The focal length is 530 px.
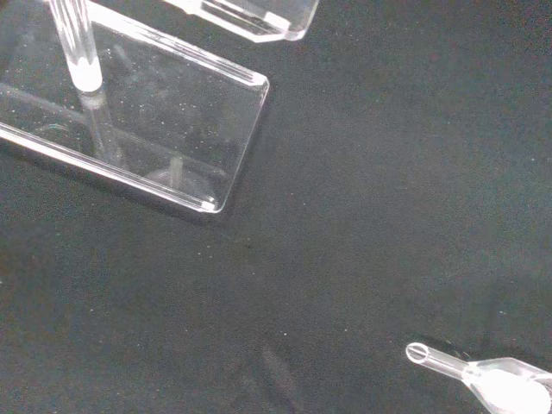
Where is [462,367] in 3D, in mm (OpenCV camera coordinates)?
(109, 95, 313)

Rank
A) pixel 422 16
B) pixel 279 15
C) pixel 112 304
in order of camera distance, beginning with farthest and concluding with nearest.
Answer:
1. pixel 422 16
2. pixel 112 304
3. pixel 279 15

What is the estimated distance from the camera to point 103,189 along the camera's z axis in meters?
0.301

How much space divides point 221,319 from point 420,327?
12.2cm

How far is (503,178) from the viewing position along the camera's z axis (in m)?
0.361

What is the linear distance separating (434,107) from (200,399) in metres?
0.240

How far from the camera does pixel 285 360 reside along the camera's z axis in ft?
0.985

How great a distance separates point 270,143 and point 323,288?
0.313 feet

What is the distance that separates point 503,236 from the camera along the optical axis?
0.350 meters

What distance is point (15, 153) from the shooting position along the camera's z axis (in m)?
0.296

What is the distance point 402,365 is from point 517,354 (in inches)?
3.06

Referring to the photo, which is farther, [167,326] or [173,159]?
[173,159]

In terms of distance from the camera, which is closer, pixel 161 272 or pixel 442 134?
pixel 161 272

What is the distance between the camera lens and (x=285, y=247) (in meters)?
0.316

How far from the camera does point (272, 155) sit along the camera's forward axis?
0.328m

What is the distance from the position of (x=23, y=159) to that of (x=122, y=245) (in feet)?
0.238

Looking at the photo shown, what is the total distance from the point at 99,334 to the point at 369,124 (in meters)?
0.208

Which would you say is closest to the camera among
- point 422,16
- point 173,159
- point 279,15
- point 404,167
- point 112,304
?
point 279,15

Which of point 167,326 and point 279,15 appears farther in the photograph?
point 167,326

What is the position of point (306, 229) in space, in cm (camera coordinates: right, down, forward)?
(1.7, 1.4, 32.1)

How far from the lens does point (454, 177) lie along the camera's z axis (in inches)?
13.89

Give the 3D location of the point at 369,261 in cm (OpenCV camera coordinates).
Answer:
(5.6, 3.3, 32.5)

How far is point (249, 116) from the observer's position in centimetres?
33.0
